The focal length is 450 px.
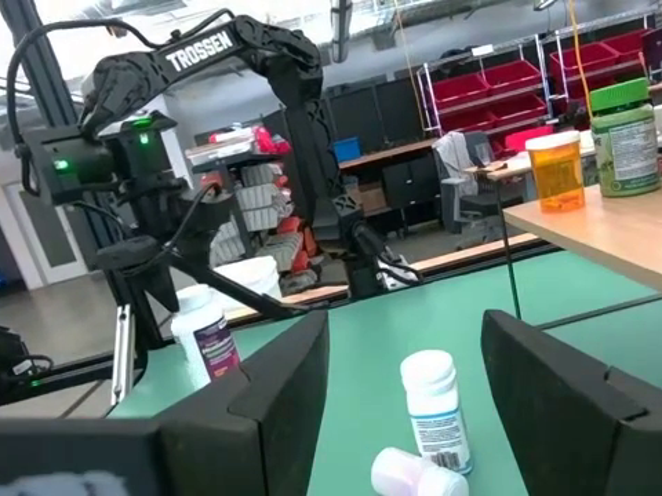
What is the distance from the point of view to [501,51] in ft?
12.971

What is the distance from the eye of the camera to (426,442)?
1.028 ft

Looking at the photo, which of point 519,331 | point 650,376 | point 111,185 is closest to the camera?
point 519,331

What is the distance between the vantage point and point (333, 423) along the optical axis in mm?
430

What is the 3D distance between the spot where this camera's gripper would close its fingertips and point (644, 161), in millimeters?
369

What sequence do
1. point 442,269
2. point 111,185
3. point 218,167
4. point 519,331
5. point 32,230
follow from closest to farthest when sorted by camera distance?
point 519,331, point 111,185, point 442,269, point 218,167, point 32,230

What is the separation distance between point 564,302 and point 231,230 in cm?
236.1

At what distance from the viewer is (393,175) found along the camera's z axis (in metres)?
3.680

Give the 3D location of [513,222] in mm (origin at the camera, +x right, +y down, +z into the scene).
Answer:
(178, -25, 421)

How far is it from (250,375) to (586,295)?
0.572m

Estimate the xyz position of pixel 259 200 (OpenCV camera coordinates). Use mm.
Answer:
(-428, -291, 2768)

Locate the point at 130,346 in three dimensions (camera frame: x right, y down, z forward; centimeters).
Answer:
(-29.1, 14.4, 66.8)

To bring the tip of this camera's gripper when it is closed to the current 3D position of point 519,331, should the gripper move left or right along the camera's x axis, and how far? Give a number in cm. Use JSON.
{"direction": "right", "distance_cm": 2.0}

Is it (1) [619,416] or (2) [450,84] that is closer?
(1) [619,416]

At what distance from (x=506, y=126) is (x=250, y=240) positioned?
2.435m

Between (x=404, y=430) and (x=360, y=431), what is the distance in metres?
0.042

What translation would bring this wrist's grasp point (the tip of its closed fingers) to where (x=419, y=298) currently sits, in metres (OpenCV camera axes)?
(0.119, 0.058, 0.569)

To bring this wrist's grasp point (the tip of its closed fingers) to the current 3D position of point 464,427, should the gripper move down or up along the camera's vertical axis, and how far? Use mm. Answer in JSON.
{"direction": "down", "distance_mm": 111}

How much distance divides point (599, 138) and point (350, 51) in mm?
4430

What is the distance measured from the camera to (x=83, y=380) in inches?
28.00

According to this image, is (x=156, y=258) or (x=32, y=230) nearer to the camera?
(x=156, y=258)

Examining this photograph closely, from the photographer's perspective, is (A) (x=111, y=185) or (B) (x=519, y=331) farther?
(A) (x=111, y=185)

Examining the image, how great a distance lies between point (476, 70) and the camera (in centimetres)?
398.5

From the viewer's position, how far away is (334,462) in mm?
376

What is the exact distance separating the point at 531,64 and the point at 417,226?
180.6cm

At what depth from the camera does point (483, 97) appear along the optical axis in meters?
3.836

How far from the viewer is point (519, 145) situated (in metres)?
2.679
